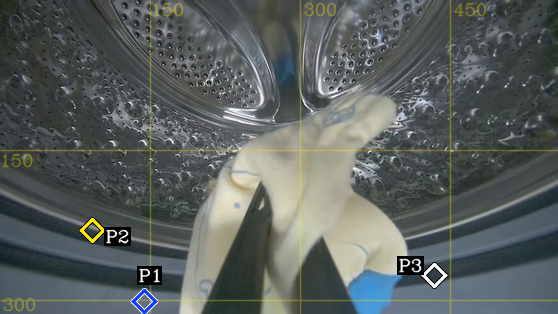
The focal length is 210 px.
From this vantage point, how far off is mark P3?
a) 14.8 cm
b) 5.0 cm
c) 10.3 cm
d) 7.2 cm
a) 14.8 cm
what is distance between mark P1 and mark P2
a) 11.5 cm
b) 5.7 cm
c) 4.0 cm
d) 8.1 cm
b) 5.7 cm
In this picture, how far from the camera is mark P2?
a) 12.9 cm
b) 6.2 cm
a) 12.9 cm
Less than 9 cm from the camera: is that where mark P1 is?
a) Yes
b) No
b) No
